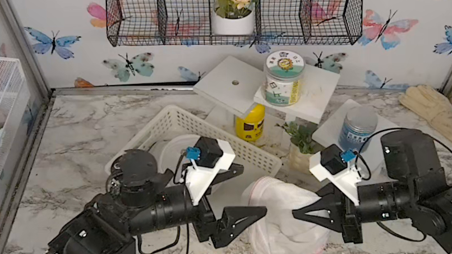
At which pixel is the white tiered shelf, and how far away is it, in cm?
(235, 86), 103.3 cm
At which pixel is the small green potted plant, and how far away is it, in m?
(301, 134), 1.009 m
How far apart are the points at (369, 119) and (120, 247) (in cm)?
56.2
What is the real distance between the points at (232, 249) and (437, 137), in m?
0.639
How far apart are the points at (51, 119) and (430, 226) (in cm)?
99.4
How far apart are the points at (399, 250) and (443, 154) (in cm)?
32.0
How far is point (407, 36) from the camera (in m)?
1.135
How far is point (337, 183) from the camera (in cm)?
60.7
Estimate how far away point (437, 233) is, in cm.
52.9
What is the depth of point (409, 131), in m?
0.609
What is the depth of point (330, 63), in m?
1.226
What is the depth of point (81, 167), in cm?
107.5
